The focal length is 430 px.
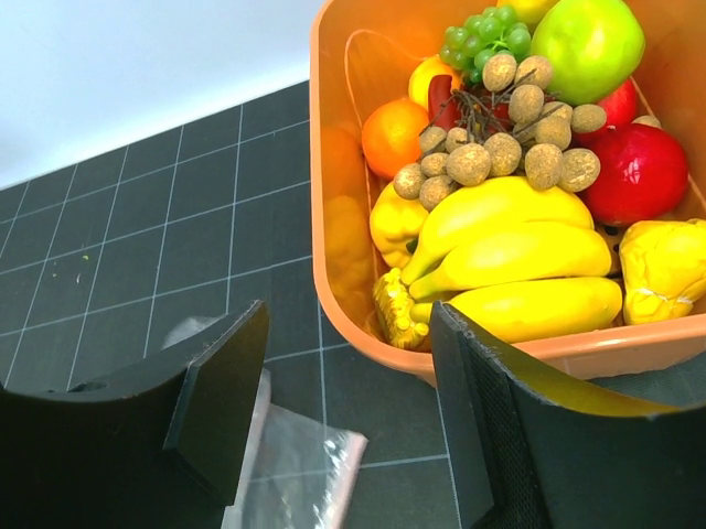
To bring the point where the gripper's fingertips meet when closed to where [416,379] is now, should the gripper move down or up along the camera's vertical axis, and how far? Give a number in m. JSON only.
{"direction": "down", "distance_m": 0.083}

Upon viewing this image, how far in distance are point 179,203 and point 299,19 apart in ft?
0.964

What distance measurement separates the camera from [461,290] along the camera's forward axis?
26.8 centimetres

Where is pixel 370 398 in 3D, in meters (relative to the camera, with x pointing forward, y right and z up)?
(0.382, 0.014, -0.119)

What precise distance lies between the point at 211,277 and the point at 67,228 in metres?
0.300

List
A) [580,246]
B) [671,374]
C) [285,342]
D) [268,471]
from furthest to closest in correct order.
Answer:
[285,342], [268,471], [671,374], [580,246]

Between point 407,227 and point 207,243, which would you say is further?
point 207,243

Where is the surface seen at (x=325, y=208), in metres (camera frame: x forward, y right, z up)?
(0.286, -0.019, 0.036)

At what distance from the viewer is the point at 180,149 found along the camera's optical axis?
64.4 cm

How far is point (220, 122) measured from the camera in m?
0.641

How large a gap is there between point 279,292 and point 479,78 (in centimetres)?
28.2

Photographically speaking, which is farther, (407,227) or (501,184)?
(407,227)

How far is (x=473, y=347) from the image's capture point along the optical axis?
101 mm

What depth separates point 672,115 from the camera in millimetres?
330

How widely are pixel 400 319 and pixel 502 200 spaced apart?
0.328ft

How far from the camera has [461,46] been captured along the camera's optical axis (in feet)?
1.272

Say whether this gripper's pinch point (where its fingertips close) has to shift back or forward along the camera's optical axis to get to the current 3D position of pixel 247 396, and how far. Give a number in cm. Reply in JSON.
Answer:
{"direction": "back", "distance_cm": 2.3}

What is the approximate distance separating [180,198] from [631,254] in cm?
52.7

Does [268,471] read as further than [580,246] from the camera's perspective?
Yes

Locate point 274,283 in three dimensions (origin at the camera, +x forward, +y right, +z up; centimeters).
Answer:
(47.3, -8.8, -2.2)

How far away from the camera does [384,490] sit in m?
0.345

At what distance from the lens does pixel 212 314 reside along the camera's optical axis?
1.576ft

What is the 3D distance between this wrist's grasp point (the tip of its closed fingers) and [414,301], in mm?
153

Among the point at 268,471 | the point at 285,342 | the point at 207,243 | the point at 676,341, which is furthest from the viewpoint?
the point at 207,243

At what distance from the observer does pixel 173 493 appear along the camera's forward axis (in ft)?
0.254

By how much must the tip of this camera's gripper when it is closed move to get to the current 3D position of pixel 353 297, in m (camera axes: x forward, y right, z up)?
(0.146, 0.002, -0.005)

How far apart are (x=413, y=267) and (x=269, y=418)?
0.705ft
